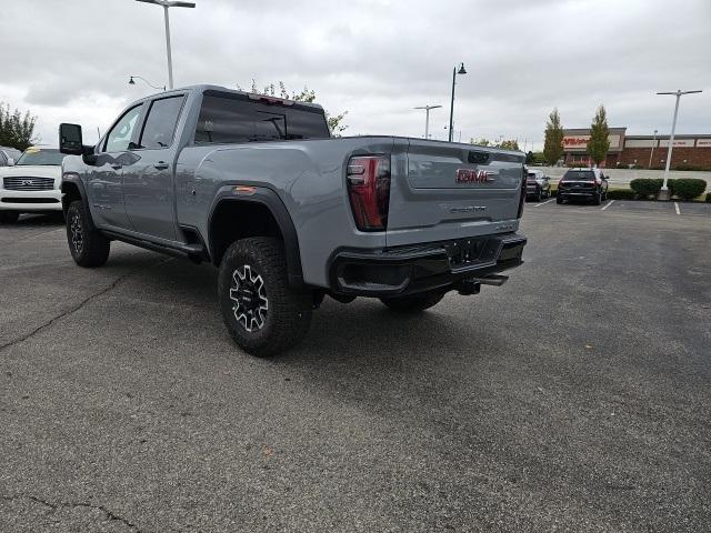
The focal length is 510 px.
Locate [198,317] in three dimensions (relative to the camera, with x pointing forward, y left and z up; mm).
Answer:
(4645, 1421, -457)

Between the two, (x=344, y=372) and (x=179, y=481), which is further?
(x=344, y=372)

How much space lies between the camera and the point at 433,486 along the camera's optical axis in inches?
91.2

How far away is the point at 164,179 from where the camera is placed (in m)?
4.37

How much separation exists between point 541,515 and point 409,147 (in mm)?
1963

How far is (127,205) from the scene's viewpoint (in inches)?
199

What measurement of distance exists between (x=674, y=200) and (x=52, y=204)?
29.0 meters

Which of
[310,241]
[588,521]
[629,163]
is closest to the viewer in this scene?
[588,521]

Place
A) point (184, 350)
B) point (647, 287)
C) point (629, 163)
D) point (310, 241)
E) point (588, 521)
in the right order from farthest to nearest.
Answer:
1. point (629, 163)
2. point (647, 287)
3. point (184, 350)
4. point (310, 241)
5. point (588, 521)

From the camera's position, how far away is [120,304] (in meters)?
4.98

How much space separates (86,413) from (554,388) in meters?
2.87

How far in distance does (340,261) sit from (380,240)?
27cm

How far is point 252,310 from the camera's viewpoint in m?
3.71

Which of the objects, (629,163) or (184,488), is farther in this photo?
(629,163)

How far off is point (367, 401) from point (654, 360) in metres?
2.40

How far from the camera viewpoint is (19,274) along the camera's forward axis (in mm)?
6180

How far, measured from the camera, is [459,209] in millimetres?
3408

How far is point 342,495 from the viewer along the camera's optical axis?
87.9 inches

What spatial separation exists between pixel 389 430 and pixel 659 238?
36.6ft

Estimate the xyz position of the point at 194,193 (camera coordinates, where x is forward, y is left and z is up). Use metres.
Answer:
(4.01, 1.25, 0.57)

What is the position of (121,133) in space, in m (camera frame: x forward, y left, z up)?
(5.41, 2.46, 1.40)

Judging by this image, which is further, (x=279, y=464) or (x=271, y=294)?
(x=271, y=294)

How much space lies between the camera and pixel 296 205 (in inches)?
125
